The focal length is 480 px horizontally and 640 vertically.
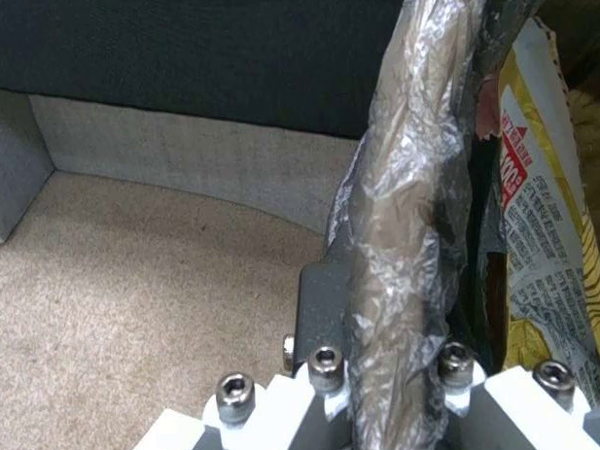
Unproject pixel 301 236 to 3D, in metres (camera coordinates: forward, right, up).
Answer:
(0.600, 0.004, -0.011)

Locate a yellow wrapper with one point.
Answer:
(544, 218)

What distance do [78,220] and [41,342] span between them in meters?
0.138

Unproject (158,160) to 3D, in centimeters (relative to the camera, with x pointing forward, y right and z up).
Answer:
(62.7, -18.3, 6.3)

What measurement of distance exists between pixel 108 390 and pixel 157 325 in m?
0.070

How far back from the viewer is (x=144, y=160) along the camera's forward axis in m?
0.633

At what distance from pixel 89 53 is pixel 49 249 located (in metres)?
0.220

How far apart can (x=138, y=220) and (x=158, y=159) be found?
0.209 ft

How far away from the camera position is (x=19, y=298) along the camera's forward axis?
55.7 cm

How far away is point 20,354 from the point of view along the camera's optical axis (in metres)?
0.520

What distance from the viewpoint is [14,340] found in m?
0.528

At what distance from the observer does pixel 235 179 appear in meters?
0.608

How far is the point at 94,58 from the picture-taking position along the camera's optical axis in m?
0.470

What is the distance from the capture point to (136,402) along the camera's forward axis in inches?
19.46

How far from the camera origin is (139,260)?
1.926ft
